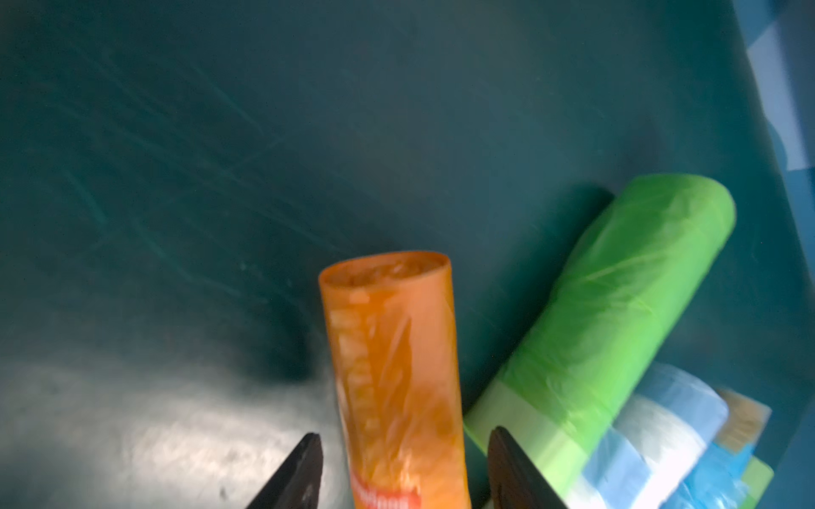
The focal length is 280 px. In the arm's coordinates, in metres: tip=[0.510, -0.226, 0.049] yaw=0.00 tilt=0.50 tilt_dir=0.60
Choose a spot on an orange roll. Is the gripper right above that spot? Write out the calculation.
Orange roll: pixel (396, 374)
Where the gripper would land: (402, 433)
Offset right in the image ≈ -0.009 m
Offset up in the image ≈ 0.031 m
Image right, in the arm's axes = (cos(yaw), sin(yaw)) = (cos(0.00), sin(0.00)) = (1.000, 0.000)
Image up, in the arm's axes = (-sin(yaw), cos(yaw)) = (0.000, 1.000)
Move = offset right × image right + offset up × image up = -0.009 × (1.000, 0.000) + 0.031 × (0.000, 1.000) = (-0.009, 0.031) m
New position = tip + move = (0.510, -0.226) + (-0.009, 0.031) = (0.501, -0.195) m
Distance to move = √((-0.009)² + 0.031²) = 0.032 m
Lined up (within 0.02 m)? 0.032 ≥ 0.02, so no
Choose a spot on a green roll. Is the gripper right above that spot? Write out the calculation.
Green roll: pixel (616, 308)
Where the gripper would land: (402, 433)
Offset right in the image ≈ 0.087 m
Offset up in the image ≈ 0.033 m
Image right, in the arm's axes = (cos(yaw), sin(yaw)) = (cos(0.00), sin(0.00)) = (1.000, 0.000)
Image up, in the arm's axes = (-sin(yaw), cos(yaw)) = (0.000, 1.000)
Move = offset right × image right + offset up × image up = 0.087 × (1.000, 0.000) + 0.033 × (0.000, 1.000) = (0.087, 0.033) m
New position = tip + move = (0.510, -0.226) + (0.087, 0.033) = (0.597, -0.193) m
Distance to move = √(0.087² + 0.033²) = 0.093 m
Lined up (within 0.02 m)? 0.093 ≥ 0.02, so no
